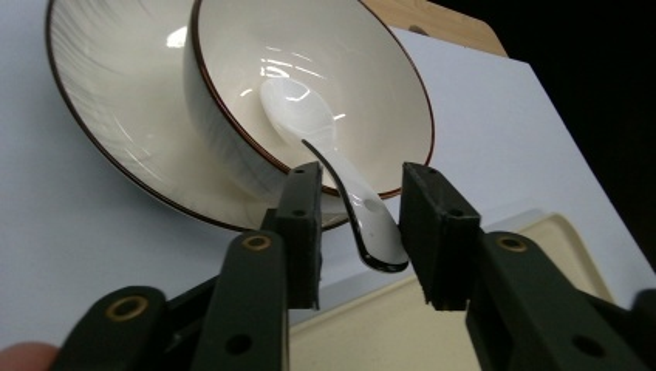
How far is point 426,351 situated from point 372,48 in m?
0.173

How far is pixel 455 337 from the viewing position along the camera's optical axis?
21.2 centimetres

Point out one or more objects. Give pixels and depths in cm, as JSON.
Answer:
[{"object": "spoon", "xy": [341, 175], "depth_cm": 10.4}, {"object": "bowl", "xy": [325, 85], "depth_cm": 18.0}]

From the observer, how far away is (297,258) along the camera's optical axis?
7.6 cm

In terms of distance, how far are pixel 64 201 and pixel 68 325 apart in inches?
1.85

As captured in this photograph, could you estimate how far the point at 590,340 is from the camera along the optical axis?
4.7 cm

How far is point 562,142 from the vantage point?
1.561ft

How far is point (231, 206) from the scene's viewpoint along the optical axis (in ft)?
0.468

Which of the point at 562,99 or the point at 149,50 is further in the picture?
the point at 562,99

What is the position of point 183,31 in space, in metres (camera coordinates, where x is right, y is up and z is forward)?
(-0.079, 0.084, 0.182)

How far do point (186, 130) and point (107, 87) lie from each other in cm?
3.7

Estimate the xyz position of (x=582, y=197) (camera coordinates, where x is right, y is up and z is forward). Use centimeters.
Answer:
(33.5, -1.5, 43.9)

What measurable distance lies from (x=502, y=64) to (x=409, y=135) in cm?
39.8

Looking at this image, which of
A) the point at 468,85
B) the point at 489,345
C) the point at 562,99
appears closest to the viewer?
the point at 489,345

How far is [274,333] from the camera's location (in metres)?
0.048

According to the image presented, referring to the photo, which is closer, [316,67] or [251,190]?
[251,190]

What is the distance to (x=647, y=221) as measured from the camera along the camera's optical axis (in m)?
0.791

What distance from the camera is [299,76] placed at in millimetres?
176
